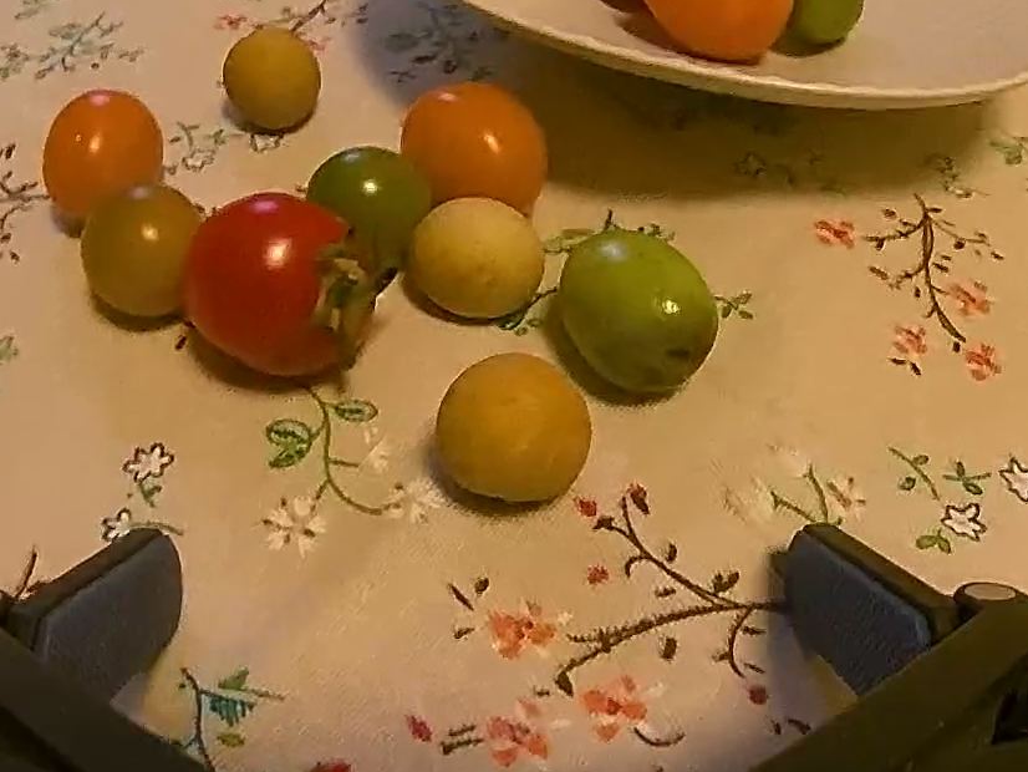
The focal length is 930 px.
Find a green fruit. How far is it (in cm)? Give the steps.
Pixel: (636, 308)
Edge pixels: (575, 248), (696, 370)
Size in the image = √((696 - 575)² + (370 - 248)²) = 172 px
Real size ≈ 3.3 cm
Depth = focal length × real size / size in the image = 930 × 3.3 / 172 = 17.8 cm
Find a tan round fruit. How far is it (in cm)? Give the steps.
Pixel: (512, 437)
Edge pixels: (440, 409), (588, 446)
Size in the image = √((588 - 440)² + (446 - 409)²) = 153 px
Real size ≈ 2.5 cm
Depth = focal length × real size / size in the image = 930 × 2.5 / 153 = 15.2 cm
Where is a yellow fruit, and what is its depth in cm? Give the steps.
Pixel: (270, 66)
Edge pixels: (231, 100), (314, 58)
Size in the image = √((314 - 231)² + (100 - 58)²) = 93 px
Real size ≈ 2.5 cm
Depth = focal length × real size / size in the image = 930 × 2.5 / 93 = 25.0 cm
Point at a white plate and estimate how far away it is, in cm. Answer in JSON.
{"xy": [961, 21], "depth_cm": 24.6}
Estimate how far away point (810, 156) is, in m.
0.225
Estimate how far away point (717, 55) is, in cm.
24.4
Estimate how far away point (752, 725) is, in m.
0.127
